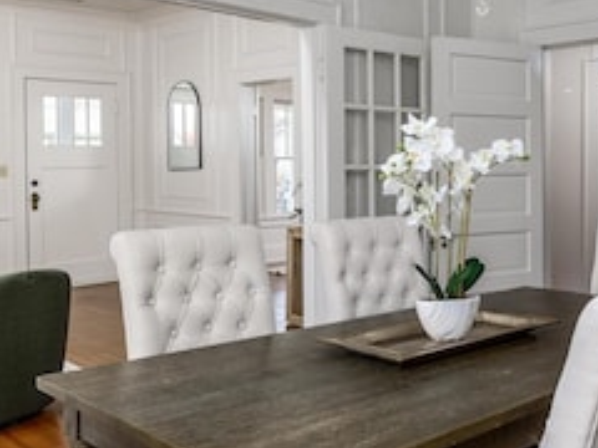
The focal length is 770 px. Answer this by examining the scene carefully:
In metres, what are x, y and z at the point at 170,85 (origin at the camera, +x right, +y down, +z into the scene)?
(-1.23, -1.39, 8.13)

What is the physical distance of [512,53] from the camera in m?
4.43

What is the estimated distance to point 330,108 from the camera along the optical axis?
4042mm

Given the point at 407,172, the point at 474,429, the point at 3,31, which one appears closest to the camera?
the point at 474,429

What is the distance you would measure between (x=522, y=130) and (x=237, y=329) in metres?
2.72

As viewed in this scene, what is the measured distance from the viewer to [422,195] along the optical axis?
1.97 meters

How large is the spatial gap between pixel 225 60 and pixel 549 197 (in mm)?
3299

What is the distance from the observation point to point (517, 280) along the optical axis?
4480 millimetres

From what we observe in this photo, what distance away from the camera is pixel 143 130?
8.42 meters

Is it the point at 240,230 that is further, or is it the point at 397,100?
the point at 397,100

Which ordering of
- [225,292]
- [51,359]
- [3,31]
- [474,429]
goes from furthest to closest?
[3,31] > [51,359] > [225,292] > [474,429]

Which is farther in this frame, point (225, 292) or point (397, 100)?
point (397, 100)

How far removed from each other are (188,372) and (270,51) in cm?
561

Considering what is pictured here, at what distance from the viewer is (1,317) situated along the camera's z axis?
12.4 ft

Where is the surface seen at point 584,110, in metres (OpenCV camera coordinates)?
(2.46, -0.98, 6.33)

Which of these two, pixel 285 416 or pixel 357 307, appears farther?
pixel 357 307

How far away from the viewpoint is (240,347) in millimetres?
2116

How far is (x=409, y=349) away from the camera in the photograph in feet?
6.22

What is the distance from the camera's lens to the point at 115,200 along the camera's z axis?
836cm

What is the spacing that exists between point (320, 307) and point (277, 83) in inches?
180

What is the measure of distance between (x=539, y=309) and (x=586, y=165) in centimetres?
430

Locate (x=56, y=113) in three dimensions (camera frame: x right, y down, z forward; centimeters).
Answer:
(-225, -106, 796)

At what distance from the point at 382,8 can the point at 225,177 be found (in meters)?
3.54
